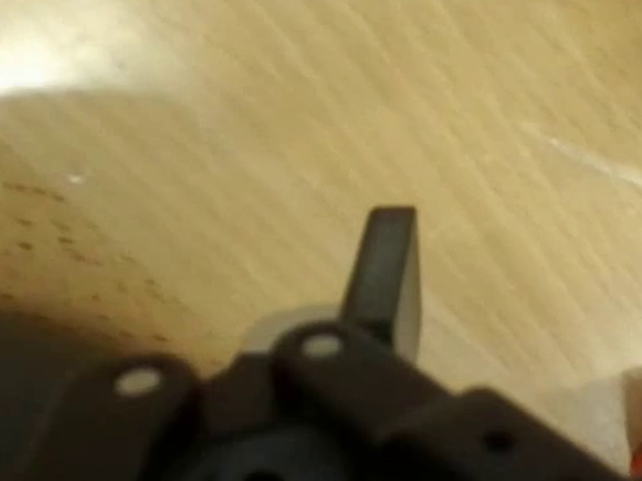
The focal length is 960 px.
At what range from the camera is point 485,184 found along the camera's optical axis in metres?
0.181

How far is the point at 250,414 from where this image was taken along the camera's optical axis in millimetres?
115

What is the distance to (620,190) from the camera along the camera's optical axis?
0.572 feet

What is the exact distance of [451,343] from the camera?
0.198 metres

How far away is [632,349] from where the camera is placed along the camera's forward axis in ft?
0.616

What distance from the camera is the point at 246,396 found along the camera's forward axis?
117mm

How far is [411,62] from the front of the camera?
0.175 metres

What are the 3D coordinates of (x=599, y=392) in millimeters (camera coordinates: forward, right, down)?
(194, 57, 32)

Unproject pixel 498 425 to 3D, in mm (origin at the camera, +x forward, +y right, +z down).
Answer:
(90, 17, 18)

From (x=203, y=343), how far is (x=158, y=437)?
0.111 meters

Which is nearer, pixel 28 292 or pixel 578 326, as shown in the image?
pixel 578 326

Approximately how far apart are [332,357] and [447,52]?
0.078m

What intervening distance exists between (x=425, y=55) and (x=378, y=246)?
0.159 feet

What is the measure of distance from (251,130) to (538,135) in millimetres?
54

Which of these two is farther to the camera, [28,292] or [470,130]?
[28,292]

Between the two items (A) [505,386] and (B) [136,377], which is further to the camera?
(A) [505,386]

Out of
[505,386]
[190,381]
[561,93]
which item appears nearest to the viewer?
[190,381]

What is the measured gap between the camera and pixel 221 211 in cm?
19.8

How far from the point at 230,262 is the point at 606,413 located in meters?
0.084

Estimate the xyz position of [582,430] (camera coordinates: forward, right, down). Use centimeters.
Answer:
(19.9, 5.5, 4.1)

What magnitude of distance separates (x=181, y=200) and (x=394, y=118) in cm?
4.7

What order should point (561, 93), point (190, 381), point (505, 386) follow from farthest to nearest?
point (505, 386) > point (561, 93) > point (190, 381)

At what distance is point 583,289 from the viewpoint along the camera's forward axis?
0.607 ft
